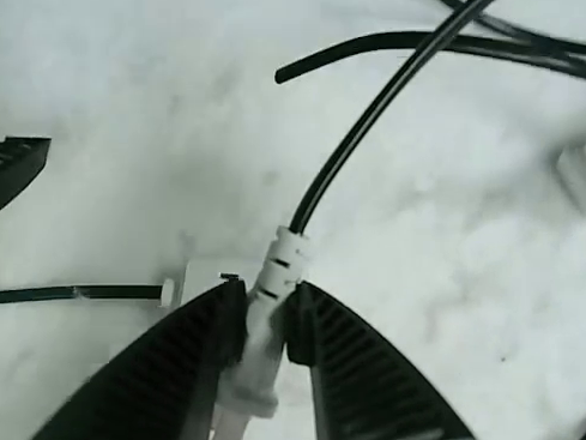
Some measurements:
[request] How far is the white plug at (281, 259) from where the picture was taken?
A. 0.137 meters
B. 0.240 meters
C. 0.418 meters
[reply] A
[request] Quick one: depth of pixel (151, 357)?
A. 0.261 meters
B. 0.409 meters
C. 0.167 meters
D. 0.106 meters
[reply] D
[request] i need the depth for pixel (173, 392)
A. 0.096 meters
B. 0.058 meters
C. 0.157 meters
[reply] A
